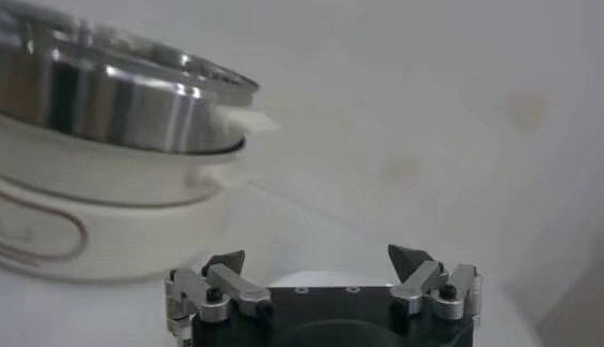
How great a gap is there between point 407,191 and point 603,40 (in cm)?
37.6

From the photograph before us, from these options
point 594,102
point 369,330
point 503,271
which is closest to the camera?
point 369,330

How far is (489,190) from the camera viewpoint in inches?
24.17

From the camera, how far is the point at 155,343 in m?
0.305

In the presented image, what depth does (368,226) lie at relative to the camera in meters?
0.676

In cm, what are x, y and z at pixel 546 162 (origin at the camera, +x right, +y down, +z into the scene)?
(40.8, -1.8, 58.5)

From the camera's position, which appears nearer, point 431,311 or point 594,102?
point 431,311

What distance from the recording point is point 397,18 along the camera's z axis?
0.605 meters

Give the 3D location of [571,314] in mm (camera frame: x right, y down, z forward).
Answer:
(475, 248, 618)

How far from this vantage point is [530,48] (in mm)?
563

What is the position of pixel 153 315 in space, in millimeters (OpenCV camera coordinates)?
(-139, 132, 328)

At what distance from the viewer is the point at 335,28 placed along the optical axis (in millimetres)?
643

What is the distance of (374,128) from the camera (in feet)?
2.109

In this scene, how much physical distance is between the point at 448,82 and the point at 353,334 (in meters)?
0.566

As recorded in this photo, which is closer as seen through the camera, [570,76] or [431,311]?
[431,311]

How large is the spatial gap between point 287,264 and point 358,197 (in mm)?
213

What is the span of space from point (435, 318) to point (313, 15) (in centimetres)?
61.7

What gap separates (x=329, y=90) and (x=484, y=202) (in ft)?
1.114

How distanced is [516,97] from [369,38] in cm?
26.5

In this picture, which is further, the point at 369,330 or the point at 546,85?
the point at 546,85

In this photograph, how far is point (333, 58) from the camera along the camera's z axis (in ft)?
2.124

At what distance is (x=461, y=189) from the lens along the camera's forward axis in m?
0.625

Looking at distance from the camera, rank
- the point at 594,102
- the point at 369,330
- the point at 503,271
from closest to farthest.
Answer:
1. the point at 369,330
2. the point at 594,102
3. the point at 503,271
